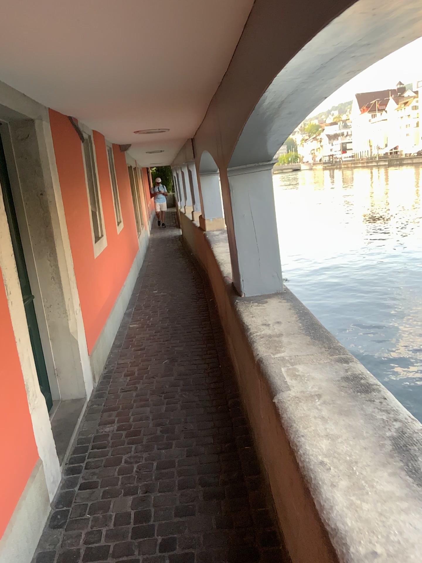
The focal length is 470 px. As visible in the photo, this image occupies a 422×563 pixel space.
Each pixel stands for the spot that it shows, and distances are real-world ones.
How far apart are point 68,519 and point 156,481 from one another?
0.43 meters

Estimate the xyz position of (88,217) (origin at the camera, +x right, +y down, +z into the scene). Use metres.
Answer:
(-1.02, -0.51, 3.86)

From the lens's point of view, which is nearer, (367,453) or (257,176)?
(367,453)

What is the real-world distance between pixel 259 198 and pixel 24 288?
5.04 feet

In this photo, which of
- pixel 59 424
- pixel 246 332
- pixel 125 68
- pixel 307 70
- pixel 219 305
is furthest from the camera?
pixel 219 305

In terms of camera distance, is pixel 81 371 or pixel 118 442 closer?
pixel 118 442

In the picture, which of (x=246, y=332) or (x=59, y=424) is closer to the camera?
(x=246, y=332)

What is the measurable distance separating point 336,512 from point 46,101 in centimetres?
265

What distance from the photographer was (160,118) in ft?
12.9

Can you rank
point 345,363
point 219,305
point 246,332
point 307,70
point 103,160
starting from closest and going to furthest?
point 307,70
point 345,363
point 246,332
point 219,305
point 103,160

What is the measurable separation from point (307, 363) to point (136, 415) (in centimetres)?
142

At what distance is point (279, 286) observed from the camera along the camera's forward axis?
10.4 feet

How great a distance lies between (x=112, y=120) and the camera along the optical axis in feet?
13.2

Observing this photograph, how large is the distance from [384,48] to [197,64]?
120 cm

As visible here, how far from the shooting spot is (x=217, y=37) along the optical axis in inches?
69.9

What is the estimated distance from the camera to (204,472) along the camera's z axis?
2.35 m

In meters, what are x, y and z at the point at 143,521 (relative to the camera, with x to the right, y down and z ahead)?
(-0.30, 1.06, 2.06)

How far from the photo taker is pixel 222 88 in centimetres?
253

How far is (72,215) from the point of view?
343 centimetres

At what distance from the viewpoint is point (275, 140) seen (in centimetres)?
245

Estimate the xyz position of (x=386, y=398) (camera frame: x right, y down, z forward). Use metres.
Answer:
(0.62, 0.42, 1.67)

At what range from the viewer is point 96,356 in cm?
399

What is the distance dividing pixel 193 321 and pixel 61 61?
327 cm
